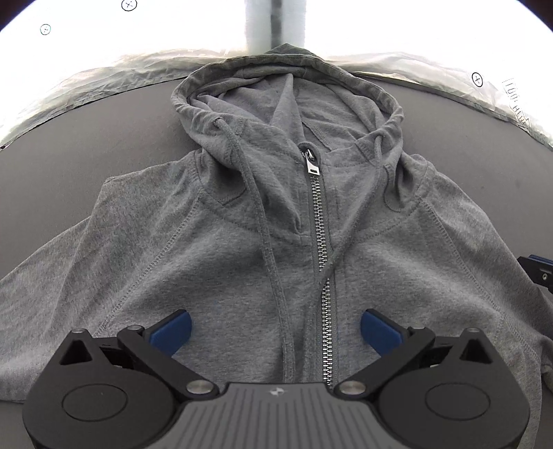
The spot at pixel [272, 141] is at a depth of 7 inches.
Looking through the camera, the grey zip-up hoodie at [225, 249] is about 6 inches away.
The spot at pixel [450, 79] lies at roughly 11 inches from the camera.
From where the picture was taken, the spot at pixel [88, 232] is about 6 inches away.
Looking through the camera, the spot at pixel [179, 306] is about 6 inches away.
Comparing how far the spot at pixel [122, 85] and the spot at pixel [175, 377] are from the camera, the farther is the spot at pixel [122, 85].
